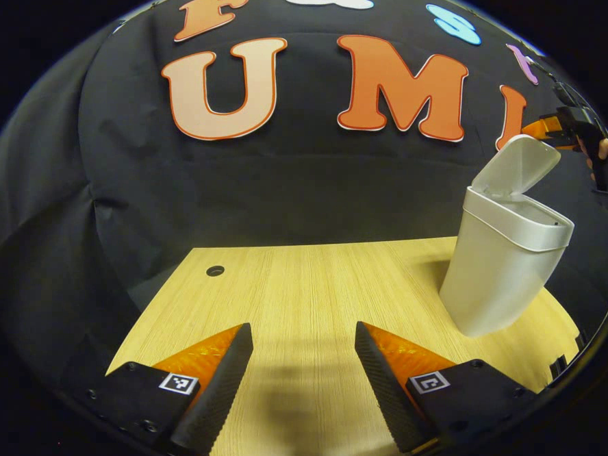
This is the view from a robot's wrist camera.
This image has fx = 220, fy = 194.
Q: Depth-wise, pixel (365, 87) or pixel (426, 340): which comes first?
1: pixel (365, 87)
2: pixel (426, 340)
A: 2
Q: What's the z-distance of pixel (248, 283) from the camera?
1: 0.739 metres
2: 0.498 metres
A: 2
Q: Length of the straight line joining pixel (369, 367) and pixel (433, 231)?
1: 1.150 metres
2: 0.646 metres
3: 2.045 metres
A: 2
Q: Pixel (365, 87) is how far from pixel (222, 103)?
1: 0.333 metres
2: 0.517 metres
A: 1
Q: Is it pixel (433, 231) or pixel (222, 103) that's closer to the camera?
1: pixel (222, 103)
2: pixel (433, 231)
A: 1
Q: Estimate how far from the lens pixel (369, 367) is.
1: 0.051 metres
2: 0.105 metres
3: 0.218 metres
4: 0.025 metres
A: 2
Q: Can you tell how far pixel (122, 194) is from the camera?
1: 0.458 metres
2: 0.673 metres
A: 1
